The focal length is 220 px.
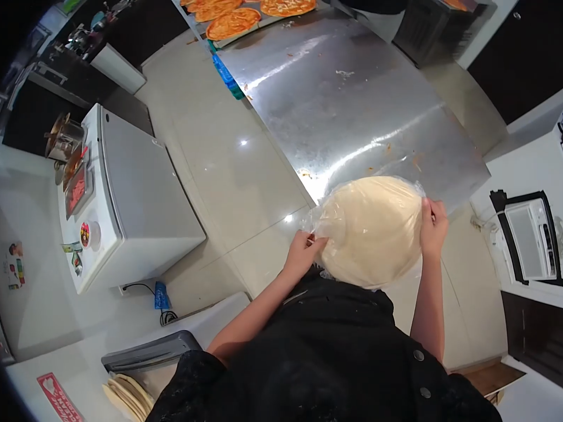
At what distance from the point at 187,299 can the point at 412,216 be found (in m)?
1.55

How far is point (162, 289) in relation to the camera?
143.5 centimetres

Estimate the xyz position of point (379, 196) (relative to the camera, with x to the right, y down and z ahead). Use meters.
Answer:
(0.188, -0.031, 0.385)

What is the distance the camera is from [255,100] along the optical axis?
0.64 m

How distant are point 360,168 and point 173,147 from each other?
156.7 centimetres

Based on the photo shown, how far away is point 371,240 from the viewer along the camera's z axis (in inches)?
16.09

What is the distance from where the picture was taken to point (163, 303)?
54.86 inches

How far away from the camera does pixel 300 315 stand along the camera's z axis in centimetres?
35.1

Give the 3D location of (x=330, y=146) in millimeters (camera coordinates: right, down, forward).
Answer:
(134, -181, 576)

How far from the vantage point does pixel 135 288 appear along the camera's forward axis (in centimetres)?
124.0

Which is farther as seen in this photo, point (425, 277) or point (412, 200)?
point (412, 200)

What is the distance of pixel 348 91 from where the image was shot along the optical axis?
0.59m

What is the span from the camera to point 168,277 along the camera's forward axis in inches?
57.02

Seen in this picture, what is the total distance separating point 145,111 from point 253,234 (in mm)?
1534

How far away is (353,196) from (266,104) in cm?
43.0

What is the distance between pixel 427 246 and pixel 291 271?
0.27 m

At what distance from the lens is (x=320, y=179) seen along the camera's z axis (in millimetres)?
568

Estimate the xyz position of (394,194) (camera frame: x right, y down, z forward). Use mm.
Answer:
(217, -35, 377)

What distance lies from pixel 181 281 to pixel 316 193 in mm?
1332
